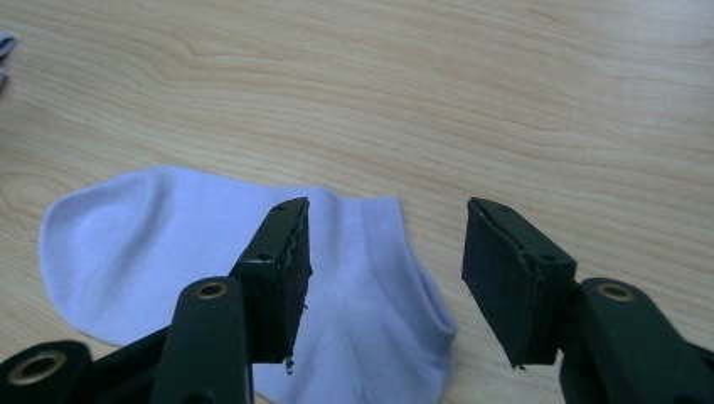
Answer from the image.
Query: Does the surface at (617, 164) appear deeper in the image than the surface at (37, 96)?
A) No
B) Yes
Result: A)
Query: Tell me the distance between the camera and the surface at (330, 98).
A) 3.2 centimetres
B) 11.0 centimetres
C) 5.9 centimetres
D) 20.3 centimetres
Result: D)
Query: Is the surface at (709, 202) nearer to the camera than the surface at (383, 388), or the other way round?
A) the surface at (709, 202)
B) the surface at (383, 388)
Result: B)
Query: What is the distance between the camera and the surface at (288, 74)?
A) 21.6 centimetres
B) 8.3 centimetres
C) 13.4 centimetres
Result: A)
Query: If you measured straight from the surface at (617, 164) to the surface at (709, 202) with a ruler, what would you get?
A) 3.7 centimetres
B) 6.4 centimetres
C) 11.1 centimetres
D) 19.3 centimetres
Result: A)
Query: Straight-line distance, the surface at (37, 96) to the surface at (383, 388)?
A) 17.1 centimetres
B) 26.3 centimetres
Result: B)
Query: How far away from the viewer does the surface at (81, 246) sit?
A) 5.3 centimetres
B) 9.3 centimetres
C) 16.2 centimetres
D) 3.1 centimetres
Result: C)
